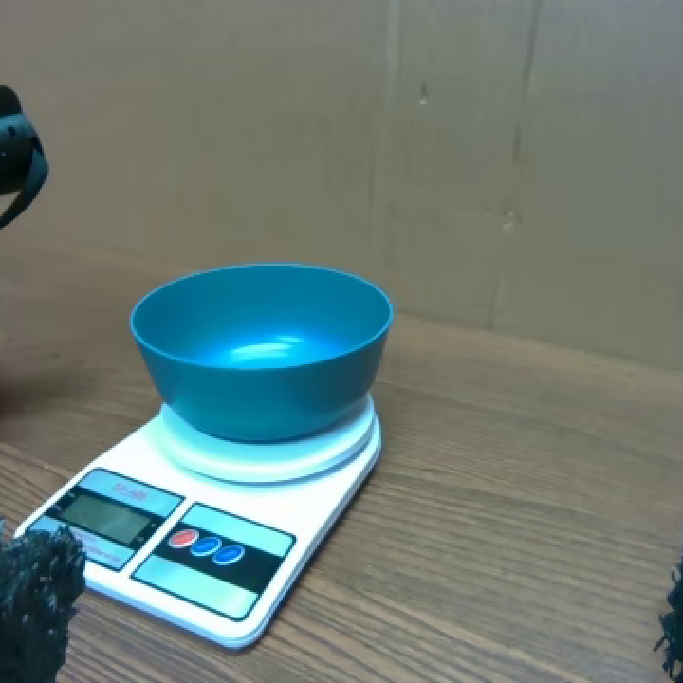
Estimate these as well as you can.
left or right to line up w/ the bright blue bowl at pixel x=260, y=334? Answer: left
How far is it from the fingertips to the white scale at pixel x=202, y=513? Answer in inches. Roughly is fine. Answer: 11
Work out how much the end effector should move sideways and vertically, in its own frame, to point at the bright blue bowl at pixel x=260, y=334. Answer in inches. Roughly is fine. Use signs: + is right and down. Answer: [-4, 5]
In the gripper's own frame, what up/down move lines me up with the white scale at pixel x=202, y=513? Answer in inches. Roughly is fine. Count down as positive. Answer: 6
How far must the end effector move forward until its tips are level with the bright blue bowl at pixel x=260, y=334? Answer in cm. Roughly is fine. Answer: 36
